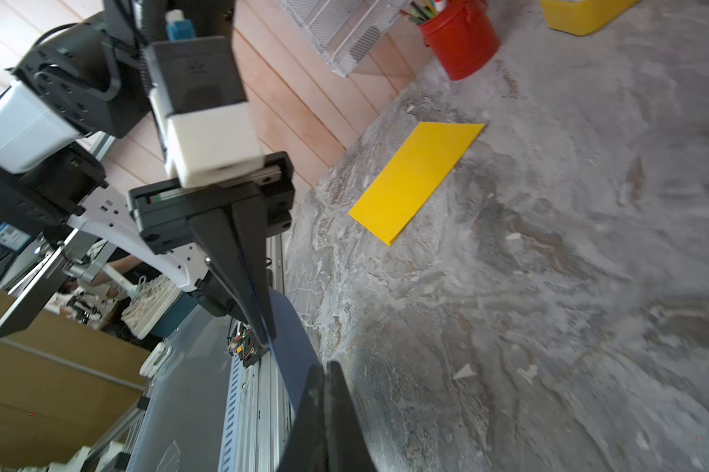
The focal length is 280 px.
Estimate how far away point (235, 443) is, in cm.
40.4
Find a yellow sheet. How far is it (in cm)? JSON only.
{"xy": [417, 169], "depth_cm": 45.3}
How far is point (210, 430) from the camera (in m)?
0.473
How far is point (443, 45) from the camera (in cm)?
46.6
